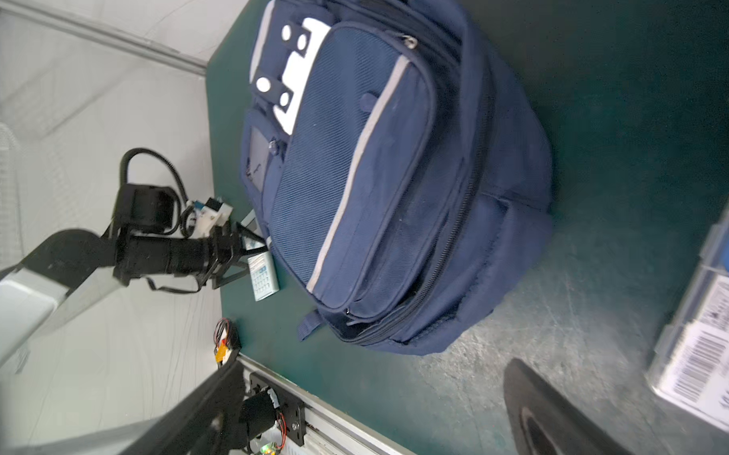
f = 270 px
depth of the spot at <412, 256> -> about 21.7 centimeters
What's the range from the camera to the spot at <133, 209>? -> about 38.0 centimeters
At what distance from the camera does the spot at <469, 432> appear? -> about 26.9 centimeters
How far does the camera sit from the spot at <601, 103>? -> about 18.8 centimeters
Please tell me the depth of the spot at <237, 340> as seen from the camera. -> about 66.2 centimeters
